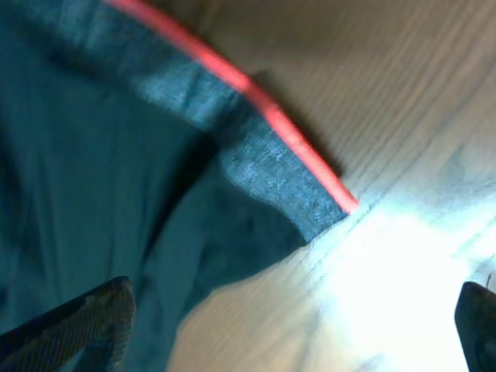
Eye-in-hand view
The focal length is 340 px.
the dark cloth located at <138, 181> forward separation from the fingertips along the gripper's axis = 0.155 m
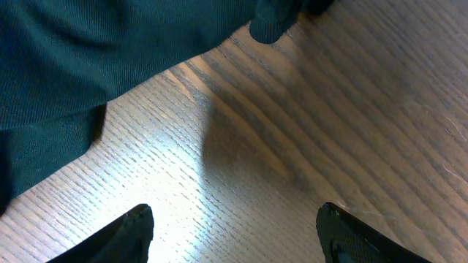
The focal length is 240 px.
the dark garment located at <85, 47> forward separation from the fingertips along the gripper's axis = 0.053 m
